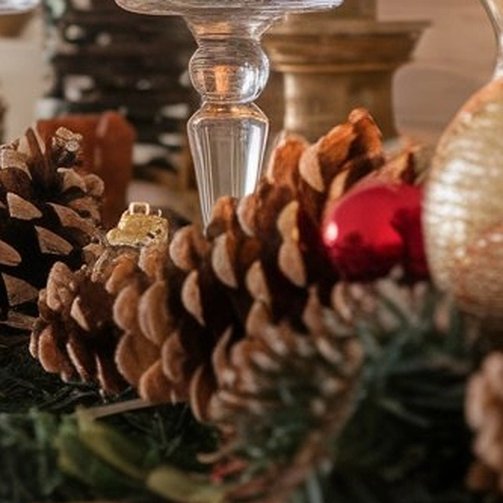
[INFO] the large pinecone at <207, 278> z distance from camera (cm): 90.2
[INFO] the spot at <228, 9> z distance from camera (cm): 99.5
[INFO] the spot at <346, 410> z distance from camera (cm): 83.0
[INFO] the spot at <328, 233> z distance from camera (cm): 90.4
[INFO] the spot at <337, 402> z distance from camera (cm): 83.5
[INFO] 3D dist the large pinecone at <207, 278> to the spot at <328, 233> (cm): 3.8
